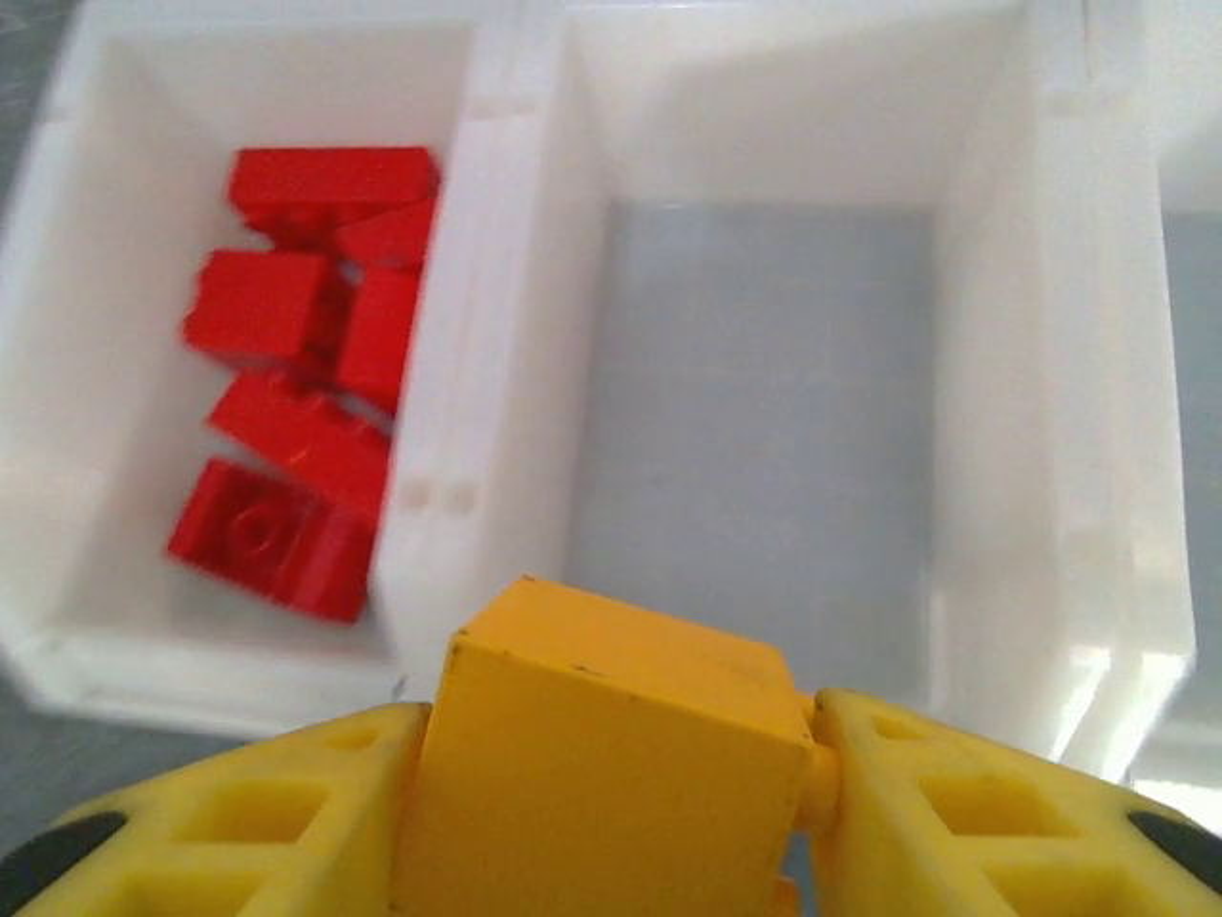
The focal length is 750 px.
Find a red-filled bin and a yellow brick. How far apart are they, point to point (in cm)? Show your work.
Red-filled bin: pixel (113, 249), depth ≈ 19.7 cm
Yellow brick: pixel (604, 734), depth ≈ 7.6 cm
Gap in the image plane ≈ 15.7 cm
Depth gap = 19.7 − 7.6 = 12.1 cm
Straight-line distance = √(gap in the image plane² + depth gap²) = √(15.7² + 12.1²) = 19.8 cm
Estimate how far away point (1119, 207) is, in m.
0.140
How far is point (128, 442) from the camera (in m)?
0.207
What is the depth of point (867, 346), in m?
0.220
